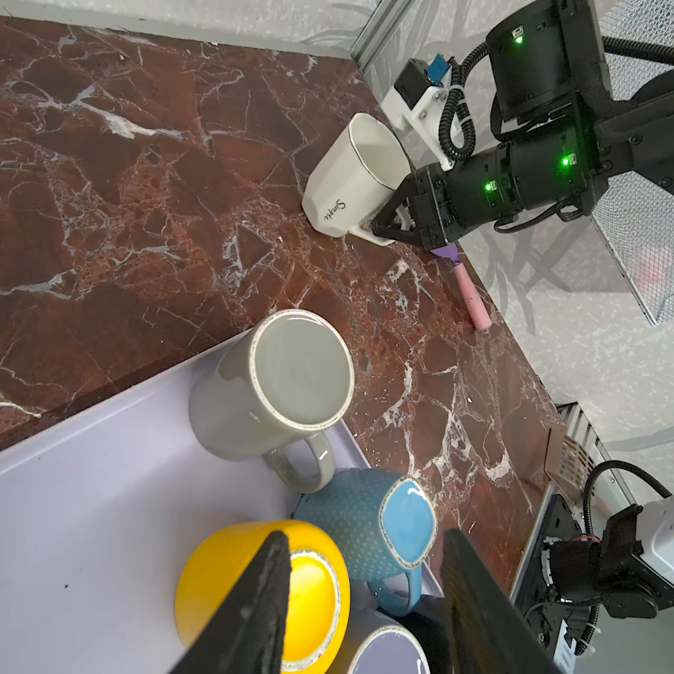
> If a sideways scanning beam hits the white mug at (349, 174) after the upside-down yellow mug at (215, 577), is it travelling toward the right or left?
right
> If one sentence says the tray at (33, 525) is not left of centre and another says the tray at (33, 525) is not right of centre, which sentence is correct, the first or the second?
the second
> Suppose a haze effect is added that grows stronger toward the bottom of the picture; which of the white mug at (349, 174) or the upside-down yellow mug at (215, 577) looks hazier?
the upside-down yellow mug
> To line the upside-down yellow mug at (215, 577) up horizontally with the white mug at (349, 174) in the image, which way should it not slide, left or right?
left
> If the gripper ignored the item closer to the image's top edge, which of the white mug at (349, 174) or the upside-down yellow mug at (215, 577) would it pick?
the upside-down yellow mug
